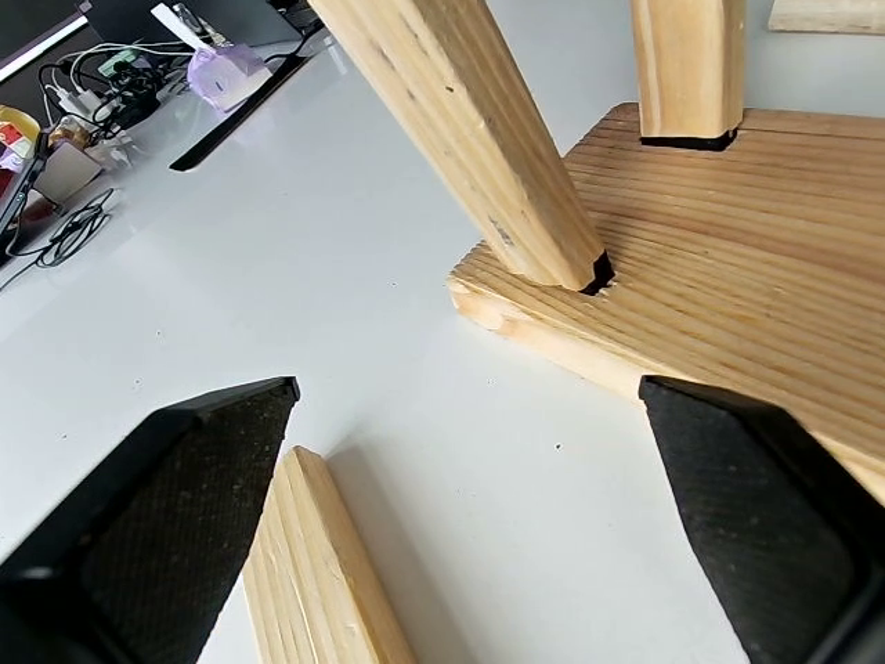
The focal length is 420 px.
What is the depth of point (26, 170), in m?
0.596
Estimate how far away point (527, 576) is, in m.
0.132
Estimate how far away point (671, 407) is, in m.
0.082
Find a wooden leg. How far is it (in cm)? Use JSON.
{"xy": [437, 61], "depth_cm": 9.8}
